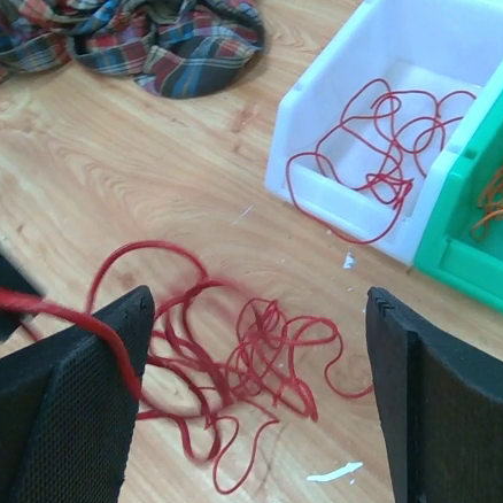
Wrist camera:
Q: For someone facing the lens head-on, which arm, right or left, would have to reach across their body to touch the white bin at x=438, y=37?
A: right
Q: Of left or right, which half of the picture contains the part of the white bin at x=438, y=37?
A: right
